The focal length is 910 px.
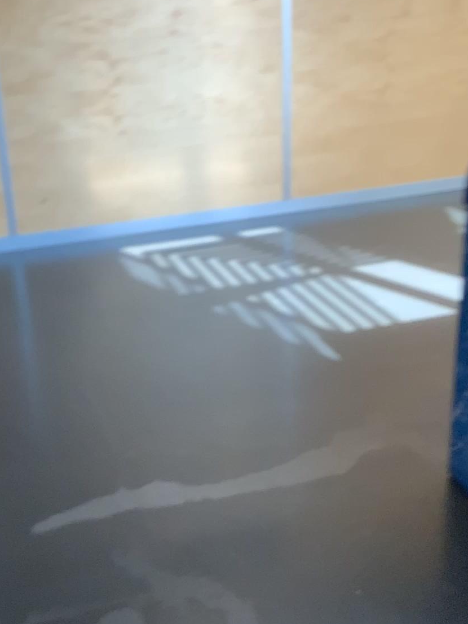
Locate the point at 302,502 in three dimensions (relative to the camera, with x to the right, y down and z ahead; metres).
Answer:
(0.20, 0.56, 2.71)

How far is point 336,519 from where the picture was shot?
2.63m

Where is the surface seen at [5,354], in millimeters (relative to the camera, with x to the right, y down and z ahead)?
(-936, 175, 3715)

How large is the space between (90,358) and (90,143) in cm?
172

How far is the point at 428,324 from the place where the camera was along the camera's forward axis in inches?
153

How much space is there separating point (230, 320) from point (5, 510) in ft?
4.98

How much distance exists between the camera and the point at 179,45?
4913 mm

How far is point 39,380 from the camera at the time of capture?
11.4 ft

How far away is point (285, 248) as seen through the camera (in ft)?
16.3

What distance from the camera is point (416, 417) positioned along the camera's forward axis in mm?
3146

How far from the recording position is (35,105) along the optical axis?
188 inches

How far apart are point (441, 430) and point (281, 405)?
557mm

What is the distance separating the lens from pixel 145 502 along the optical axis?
273 cm

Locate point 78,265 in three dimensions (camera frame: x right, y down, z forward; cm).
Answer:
(-82, -24, 474)

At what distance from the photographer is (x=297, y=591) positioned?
2340mm
